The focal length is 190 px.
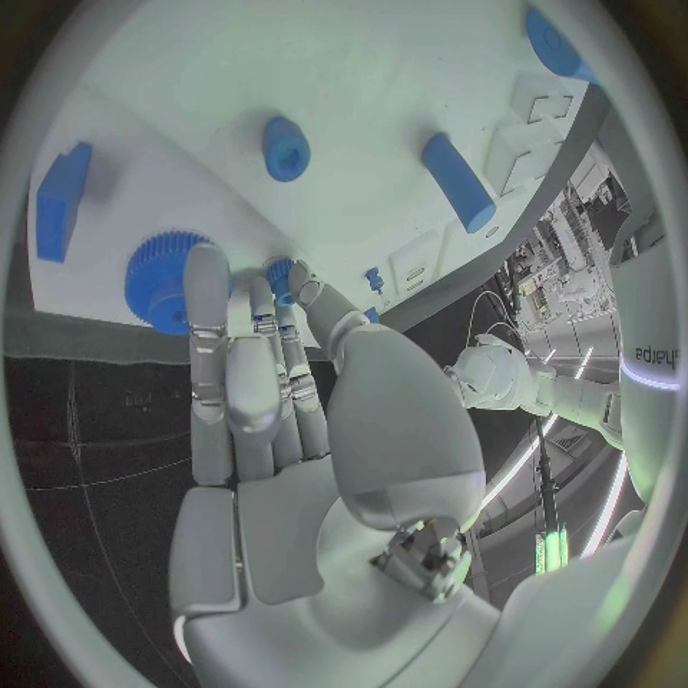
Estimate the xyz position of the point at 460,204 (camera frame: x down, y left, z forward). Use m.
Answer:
(-0.046, -0.051, 0.063)

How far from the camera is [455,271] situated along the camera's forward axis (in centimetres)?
30.0

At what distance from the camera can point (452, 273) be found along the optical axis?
0.981 ft

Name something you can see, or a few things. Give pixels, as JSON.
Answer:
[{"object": "blue gear", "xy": [161, 280]}]

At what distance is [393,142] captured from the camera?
0.061m

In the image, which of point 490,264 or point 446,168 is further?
point 490,264

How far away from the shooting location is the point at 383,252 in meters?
0.164

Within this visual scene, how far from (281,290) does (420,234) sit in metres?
0.131

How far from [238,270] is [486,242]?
0.315 meters

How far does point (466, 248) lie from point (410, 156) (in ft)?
0.671

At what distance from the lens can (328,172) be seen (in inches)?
2.64

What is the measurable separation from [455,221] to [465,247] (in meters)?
0.072

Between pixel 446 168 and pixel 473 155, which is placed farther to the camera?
pixel 473 155

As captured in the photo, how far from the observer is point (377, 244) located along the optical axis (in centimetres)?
14.9

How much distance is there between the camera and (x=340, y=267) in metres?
0.155

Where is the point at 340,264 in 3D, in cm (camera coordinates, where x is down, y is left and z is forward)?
(-5.1, -0.3, 15.2)

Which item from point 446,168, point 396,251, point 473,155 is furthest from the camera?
point 396,251

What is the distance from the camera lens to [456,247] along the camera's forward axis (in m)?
0.194
